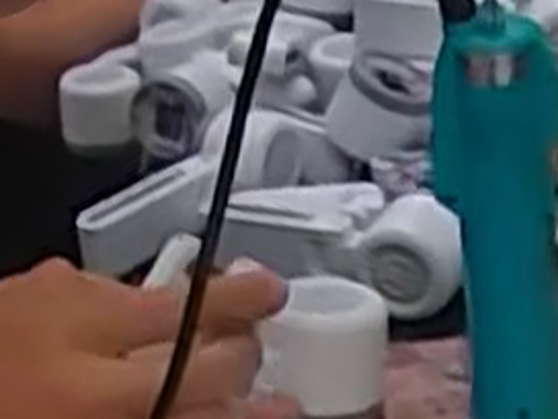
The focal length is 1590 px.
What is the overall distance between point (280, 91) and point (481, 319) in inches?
18.58

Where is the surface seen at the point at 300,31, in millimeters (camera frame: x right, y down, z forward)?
(15, -119, 1064)

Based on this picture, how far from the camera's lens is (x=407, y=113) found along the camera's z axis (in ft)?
3.065

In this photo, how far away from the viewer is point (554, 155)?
519 mm

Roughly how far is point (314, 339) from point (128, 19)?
0.557 meters

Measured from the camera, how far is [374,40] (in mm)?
968

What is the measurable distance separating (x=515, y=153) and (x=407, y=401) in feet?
0.682

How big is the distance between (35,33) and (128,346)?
0.659 m

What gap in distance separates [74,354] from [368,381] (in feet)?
0.536

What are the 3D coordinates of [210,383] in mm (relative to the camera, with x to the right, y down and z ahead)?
(-24, 61, 561)

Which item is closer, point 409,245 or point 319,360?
point 319,360

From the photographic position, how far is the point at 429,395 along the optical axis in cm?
70.5

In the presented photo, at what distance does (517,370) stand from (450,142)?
0.089 m

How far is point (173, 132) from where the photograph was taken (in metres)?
1.023

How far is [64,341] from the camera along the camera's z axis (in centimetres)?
54.5

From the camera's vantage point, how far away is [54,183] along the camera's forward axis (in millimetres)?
1222

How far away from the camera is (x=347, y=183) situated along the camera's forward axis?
926mm

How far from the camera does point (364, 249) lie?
32.94 inches

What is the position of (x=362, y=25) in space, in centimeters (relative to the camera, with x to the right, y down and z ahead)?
(5.1, -11.2, 97.2)
